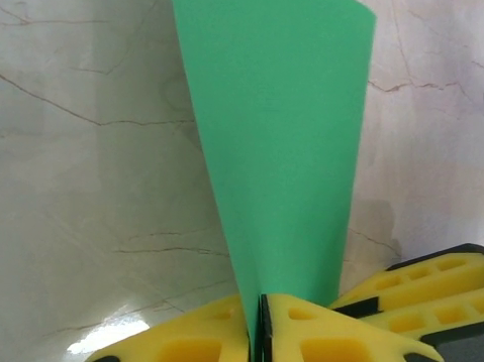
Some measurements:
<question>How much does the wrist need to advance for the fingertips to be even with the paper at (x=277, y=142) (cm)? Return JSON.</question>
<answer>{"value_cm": 4.2}</answer>
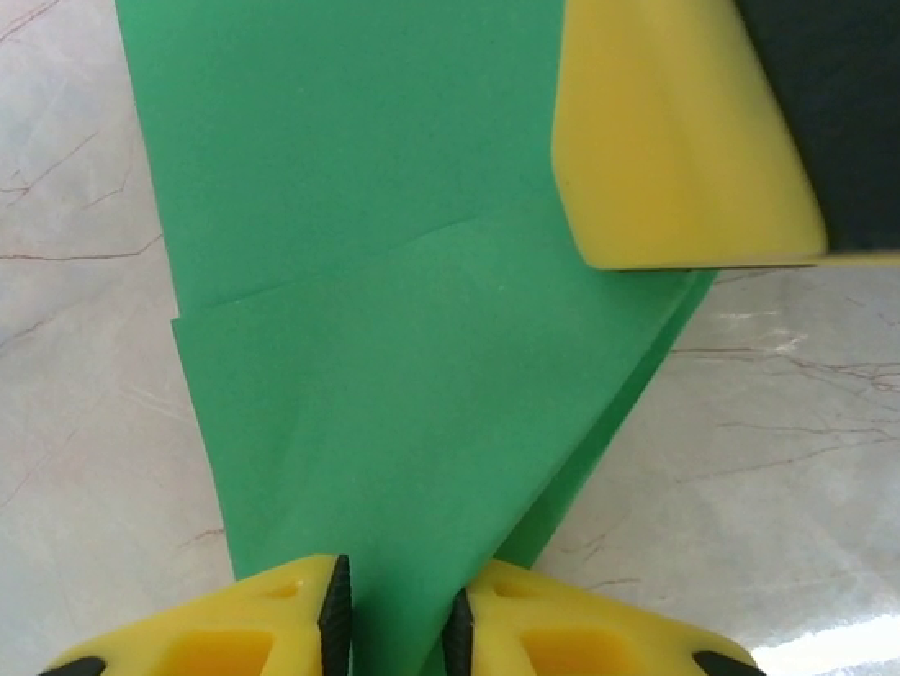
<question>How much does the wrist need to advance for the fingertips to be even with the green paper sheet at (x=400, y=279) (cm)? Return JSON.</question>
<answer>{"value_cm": 2.8}</answer>
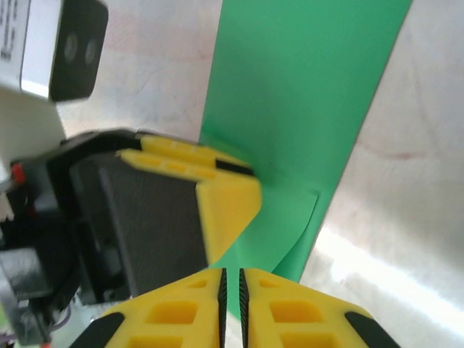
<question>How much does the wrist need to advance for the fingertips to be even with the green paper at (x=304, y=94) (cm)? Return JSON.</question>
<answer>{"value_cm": 6.4}</answer>
